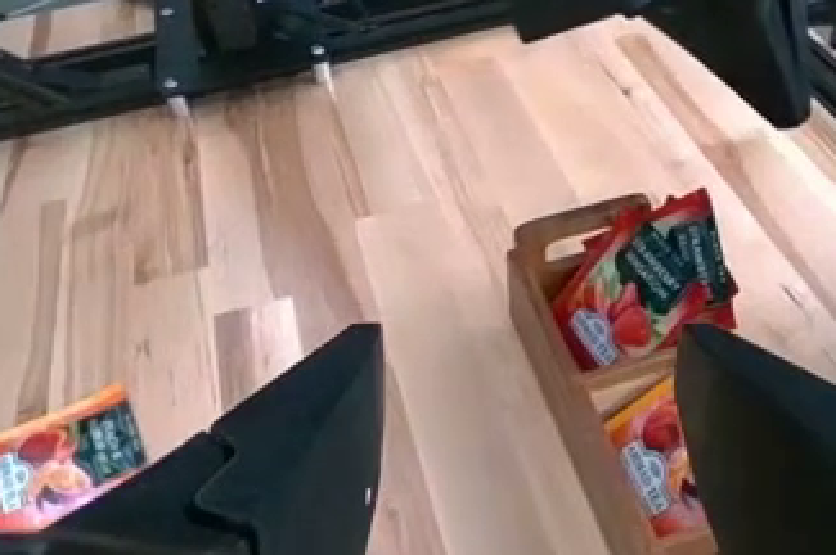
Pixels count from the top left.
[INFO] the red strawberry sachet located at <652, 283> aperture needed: 7.7 centimetres
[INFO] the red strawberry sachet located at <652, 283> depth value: 36.6 centimetres
